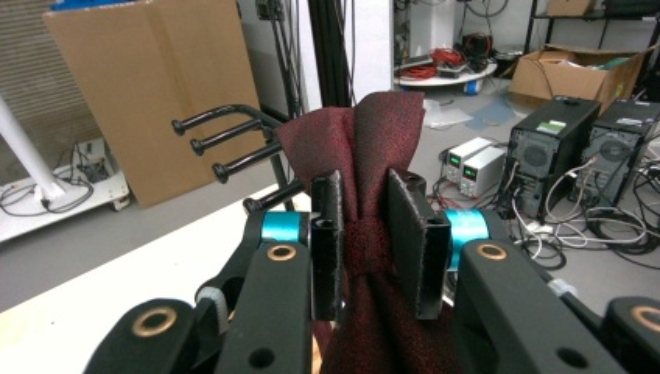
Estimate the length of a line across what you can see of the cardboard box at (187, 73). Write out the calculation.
Real span ≈ 75.5 cm
Edge pixels: (92, 112), (247, 50)
Span in the image = √((247 - 92)² + (112 - 50)²) = 167 px
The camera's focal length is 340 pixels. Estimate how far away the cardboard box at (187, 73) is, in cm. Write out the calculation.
Depth = focal length × real span / span in the image = 340 × 75.5 / 167 = 153.7 cm
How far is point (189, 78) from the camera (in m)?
1.612
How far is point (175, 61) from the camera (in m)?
1.545
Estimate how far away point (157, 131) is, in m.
1.629
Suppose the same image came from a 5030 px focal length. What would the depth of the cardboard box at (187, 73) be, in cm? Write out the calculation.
Depth = focal length × real span / span in the image = 5030 × 75.5 / 167 = 2274.0 cm
